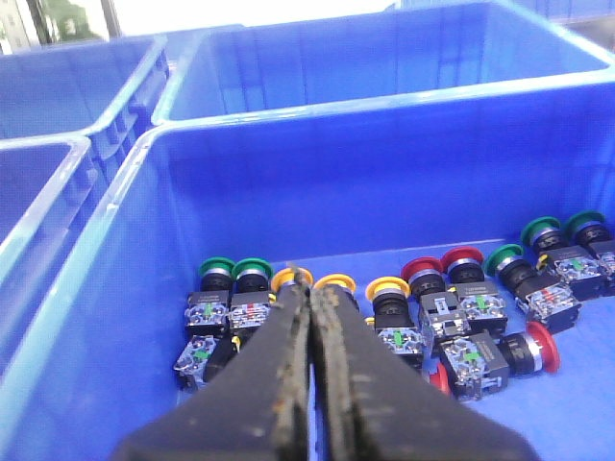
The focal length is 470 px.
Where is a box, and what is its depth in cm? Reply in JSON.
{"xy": [477, 48], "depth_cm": 68.5}
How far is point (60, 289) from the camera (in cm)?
24.3
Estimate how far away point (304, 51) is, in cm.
67.3
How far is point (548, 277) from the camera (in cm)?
39.5
